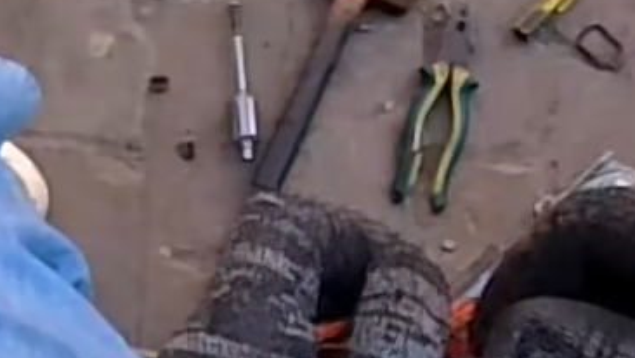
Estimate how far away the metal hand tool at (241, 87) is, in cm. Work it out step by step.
Edges: (240, 5), (245, 162)
Actual size parallel to the image plane ≈ 13.8 cm
Apparent size = √((245 - 240)² + (162 - 5)²) = 157 px
Focal length ≈ 1110 px
Distance from the camera = focal length × actual size / apparent size = 1110 × 13.8 / 157 = 97.6 cm
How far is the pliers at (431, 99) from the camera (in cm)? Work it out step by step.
Edges: (450, 5), (401, 204)
Actual size parallel to the image plane ≈ 18.0 cm
Apparent size = √((450 - 401)² + (204 - 5)²) = 205 px
Distance from the camera = focal length × actual size / apparent size = 1110 × 18.0 / 205 = 97.5 cm
